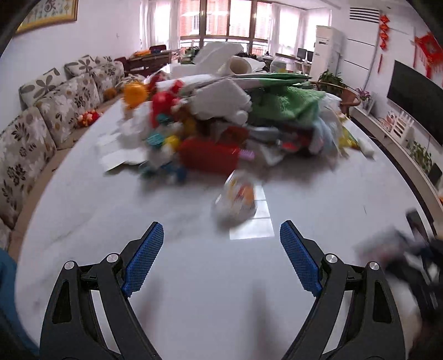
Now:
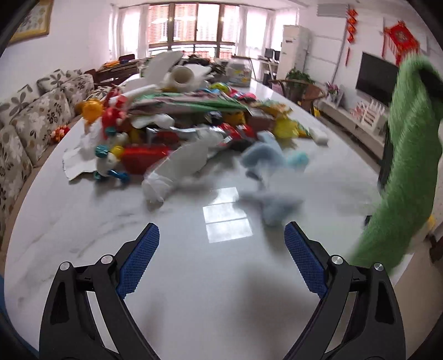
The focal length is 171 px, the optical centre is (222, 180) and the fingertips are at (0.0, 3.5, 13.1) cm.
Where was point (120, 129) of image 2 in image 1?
[173, 117]
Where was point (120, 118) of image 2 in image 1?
[176, 105]
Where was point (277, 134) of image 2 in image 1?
[337, 144]
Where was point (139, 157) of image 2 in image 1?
[204, 153]
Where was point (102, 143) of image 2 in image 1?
[153, 132]
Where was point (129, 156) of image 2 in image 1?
[190, 150]
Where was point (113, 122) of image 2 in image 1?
[166, 109]
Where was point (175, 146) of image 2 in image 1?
[243, 144]
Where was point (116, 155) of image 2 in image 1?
[173, 147]
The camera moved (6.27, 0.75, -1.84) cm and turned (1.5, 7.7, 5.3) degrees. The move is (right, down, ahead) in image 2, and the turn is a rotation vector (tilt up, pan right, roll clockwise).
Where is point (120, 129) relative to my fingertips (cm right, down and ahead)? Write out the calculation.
Match in image 1: (173, 117)
Lens distortion: too large to triangulate
Estimated depth ≈ 23.1 cm
Right of the camera ≈ -16.5 cm
Down from the camera ≈ -8.2 cm
From the fingertips = (right, down, depth) - fingertips = (-16.5, -8.2, 23.1) - (0.0, 3.5, 13.1) = (-16.5, -11.7, 10.0) cm
Would closing now pinch that exact spot? no
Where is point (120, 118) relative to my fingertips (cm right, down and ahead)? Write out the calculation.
Match in image 1: (176, 105)
Lens distortion: too large to triangulate
Estimated depth ≈ 22.4 cm
Right of the camera ≈ -16.1 cm
Down from the camera ≈ -9.8 cm
From the fingertips = (right, down, depth) - fingertips = (-16.1, -9.8, 22.4) - (0.0, 3.5, 13.1) = (-16.1, -13.3, 9.3) cm
Would closing now pinch that exact spot? no
